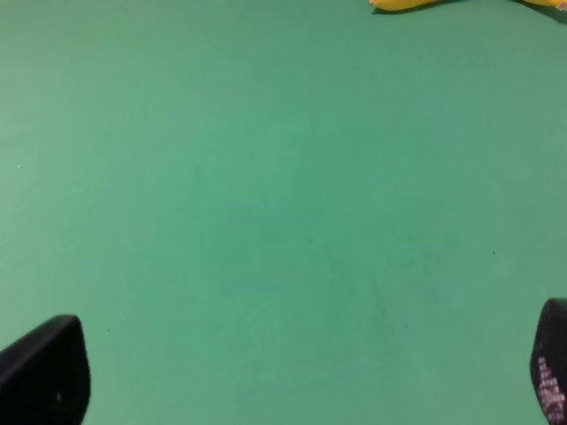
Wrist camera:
measured depth of the spot at (x=397, y=232) - 0.40 meters.
the spot at (x=153, y=229)/the spot at (x=392, y=385) closer to camera - The spot at (x=392, y=385).
the spot at (x=107, y=27) minus the spot at (x=152, y=130) depth - 0.07 meters.
the spot at (x=141, y=229) depth (from camera) - 0.41 meters.
